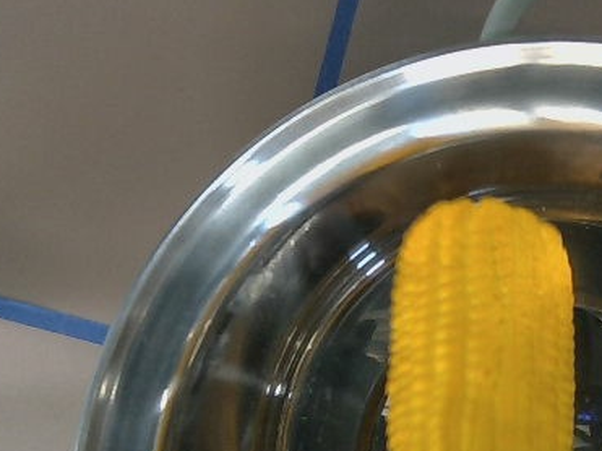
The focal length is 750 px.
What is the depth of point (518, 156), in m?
0.217
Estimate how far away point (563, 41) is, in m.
0.190
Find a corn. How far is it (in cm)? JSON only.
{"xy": [482, 299], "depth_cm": 21.7}
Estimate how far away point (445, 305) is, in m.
0.219
